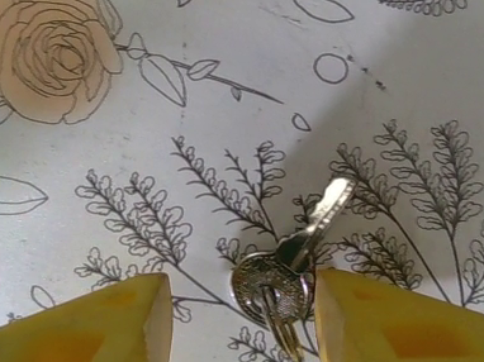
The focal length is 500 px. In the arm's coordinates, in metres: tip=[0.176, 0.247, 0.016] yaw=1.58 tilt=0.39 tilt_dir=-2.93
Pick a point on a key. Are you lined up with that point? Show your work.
Key: pixel (292, 267)
Going straight down, the gripper lands at: (246, 286)
Gap right in the picture ≈ 0.010 m
Gap up in the picture ≈ 0.004 m
Picture right, in the arm's axes = (cos(yaw), sin(yaw)) = (cos(1.58), sin(1.58)) = (-0.009, 1.000)
Picture up, in the arm's axes = (-sin(yaw), cos(yaw)) = (-1.000, -0.009)
Move = gap right * picture right + gap up * picture up = 0.010 * (-0.009, 1.000) + 0.004 * (-1.000, -0.009) = (-0.004, 0.010) m
New position = tip + move = (0.176, 0.247) + (-0.004, 0.010) = (0.172, 0.257) m
Length of the move = sqrt((-0.004)^2 + 0.010^2) = 0.011 m
Lined up (within 0.02 m)? 0.011 < 0.02, so yes
